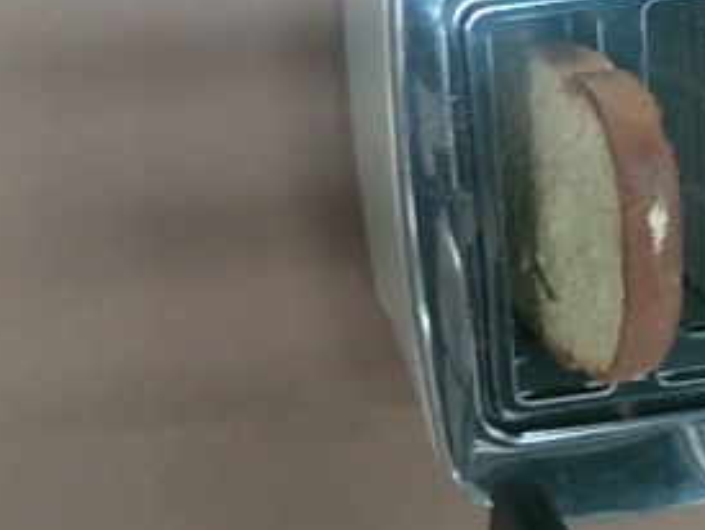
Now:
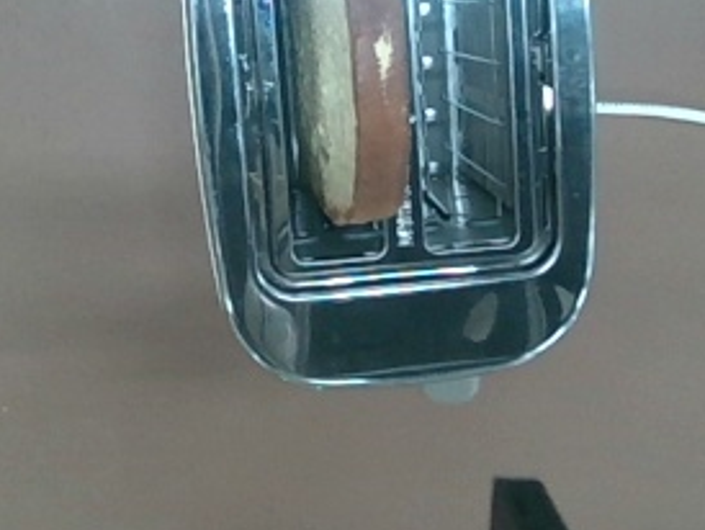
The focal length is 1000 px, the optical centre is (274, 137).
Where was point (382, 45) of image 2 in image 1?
[656, 213]
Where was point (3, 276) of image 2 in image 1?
[140, 351]
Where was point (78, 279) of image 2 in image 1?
[219, 351]
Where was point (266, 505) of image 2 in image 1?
out of view
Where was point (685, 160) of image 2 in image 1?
out of view
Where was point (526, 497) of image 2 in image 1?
on the gripper
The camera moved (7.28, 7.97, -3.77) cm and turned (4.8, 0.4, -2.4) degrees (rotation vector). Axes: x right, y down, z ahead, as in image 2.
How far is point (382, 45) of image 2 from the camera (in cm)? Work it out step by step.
In image 1: (656, 213)
Lens distortion: small
With the camera's turn undone = (656, 213) rotated by (-4.8, -0.4, 2.4) degrees = (647, 314)
Disparity in y = 314 - 45 = 269 px
Pixels from centre = 314 - 137 = 177 px
Depth = (focal length × move down - pixels from centre × move ahead) / disparity = (1000 × 7.97 - 177 × (-3.77)) / 269 = (7970 - (-667.29)) / 269 = 8637.29 / 269 = 32.1 cm
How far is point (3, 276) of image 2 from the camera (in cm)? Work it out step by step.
In image 1: (140, 351)
Lens distortion: small
With the camera's turn undone = (140, 351) rotated by (-4.8, -0.4, 2.4) degrees = (119, 435)
Disparity in y = 435 - 276 = 159 px
Pixels from centre = 435 - 137 = 298 px
Depth = (focal length × move down - pixels from centre × move ahead) / disparity = (1000 × 7.97 - 298 × (-3.77)) / 159 = (7970 - (-1123.46)) / 159 = 9093.46 / 159 = 57.2 cm
